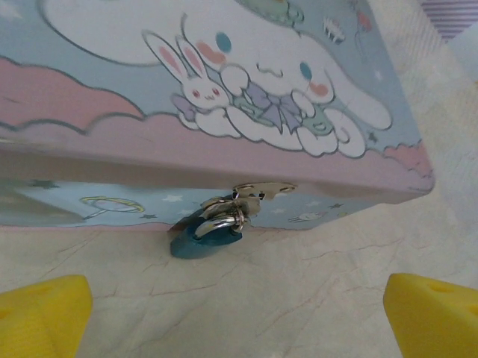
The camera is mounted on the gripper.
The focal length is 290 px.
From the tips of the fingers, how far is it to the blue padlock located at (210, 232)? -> 0.029m
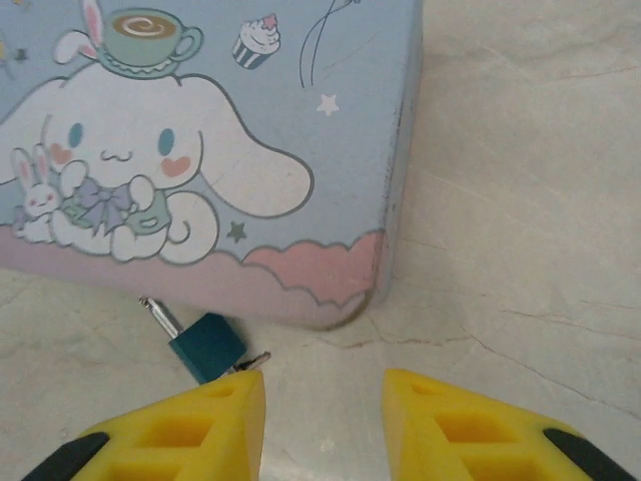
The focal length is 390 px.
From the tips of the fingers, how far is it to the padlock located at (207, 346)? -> 0.088m
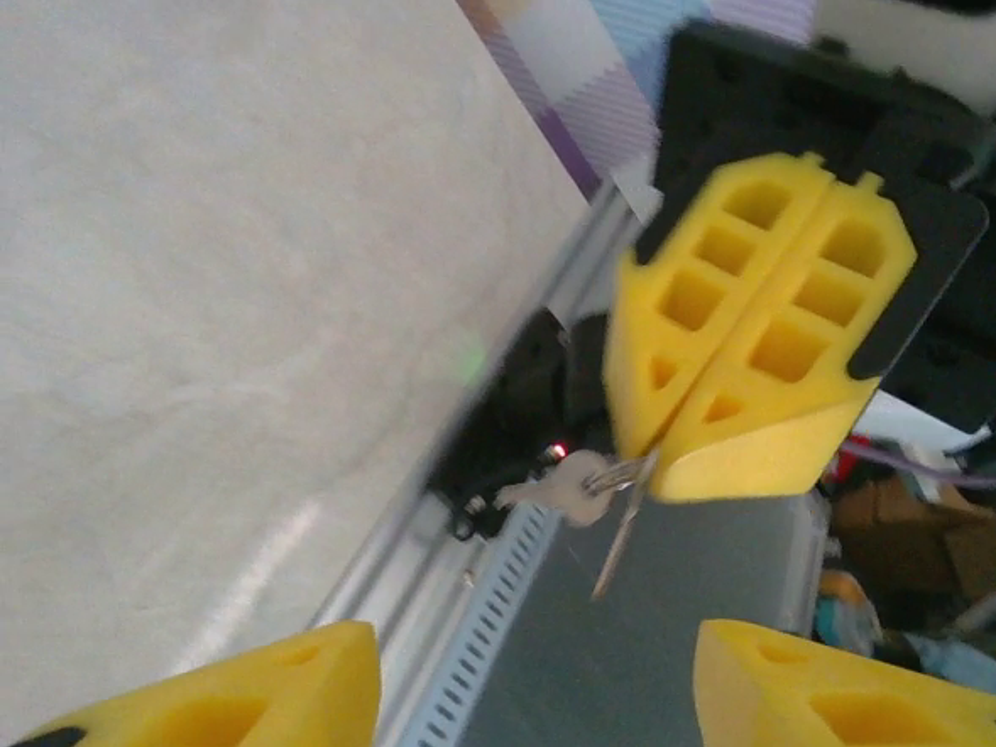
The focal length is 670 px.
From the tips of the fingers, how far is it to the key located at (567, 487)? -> 0.042m
